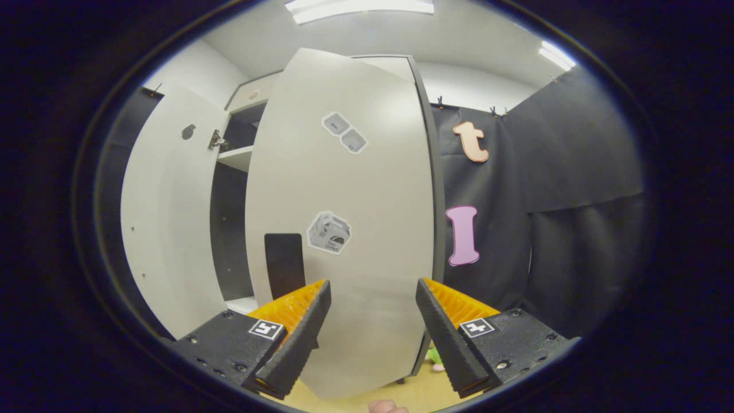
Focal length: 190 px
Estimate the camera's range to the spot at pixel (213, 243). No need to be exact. Maybe 0.33m.
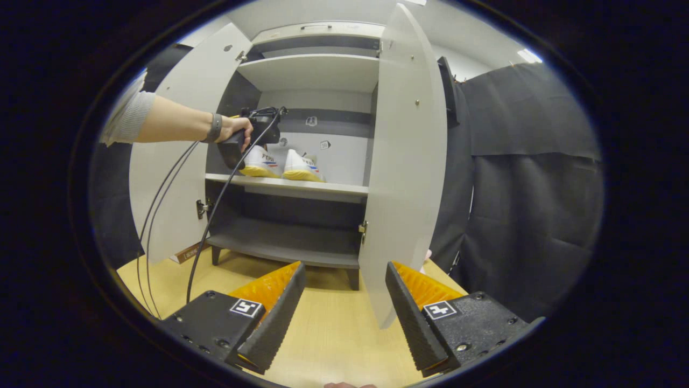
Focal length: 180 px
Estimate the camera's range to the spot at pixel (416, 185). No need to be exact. Maybe 0.17m.
